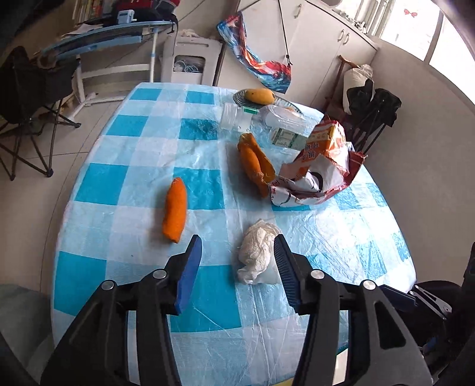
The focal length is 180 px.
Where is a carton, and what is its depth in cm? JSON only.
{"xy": [286, 138], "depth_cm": 24.6}
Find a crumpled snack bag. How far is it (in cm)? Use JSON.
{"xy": [324, 166], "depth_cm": 16.5}
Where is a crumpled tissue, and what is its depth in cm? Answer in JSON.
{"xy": [257, 255], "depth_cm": 14.2}
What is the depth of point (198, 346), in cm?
9.8
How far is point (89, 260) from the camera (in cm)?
11.1
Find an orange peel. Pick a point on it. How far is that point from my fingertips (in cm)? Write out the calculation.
Where the fingertips would meet: pixel (236, 240), depth ≈ 13.1 cm
Orange peel: pixel (175, 214), depth ≈ 14.9 cm
Forward = object depth − fingertip depth = 14.9 − 13.1 = 1.8 cm
Right of the fingertips ≈ -5.1 cm
Down from the fingertips ≈ -1.6 cm
Total distance = √(forward² + right² + down²) = √(1.8² + (-5.1)² + (-1.6)²) = 5.6 cm
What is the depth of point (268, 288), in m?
0.142
